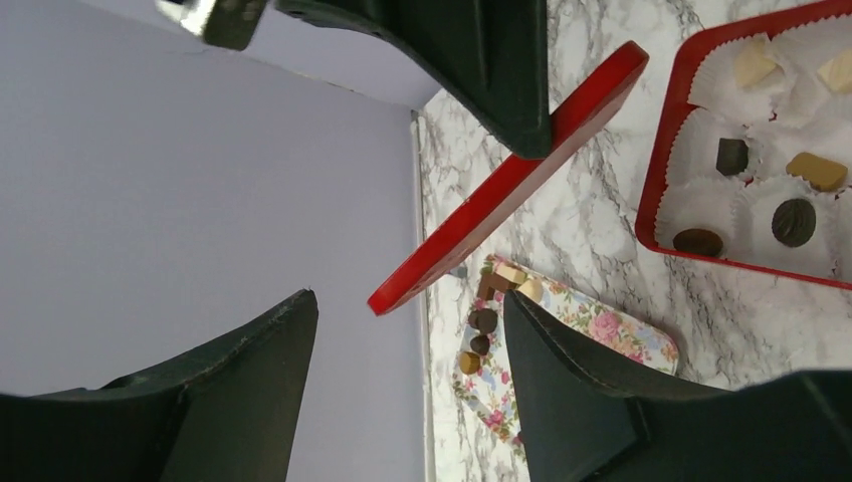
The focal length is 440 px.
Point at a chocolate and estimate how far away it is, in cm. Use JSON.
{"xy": [794, 218], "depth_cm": 31.8}
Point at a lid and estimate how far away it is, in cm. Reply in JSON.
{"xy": [593, 102], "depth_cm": 18.1}
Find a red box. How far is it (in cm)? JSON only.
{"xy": [771, 24], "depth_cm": 32.4}
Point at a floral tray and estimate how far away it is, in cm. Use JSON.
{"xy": [611, 326], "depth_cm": 44.7}
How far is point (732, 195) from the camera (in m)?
0.358
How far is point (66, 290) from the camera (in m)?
0.532
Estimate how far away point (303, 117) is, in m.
0.787
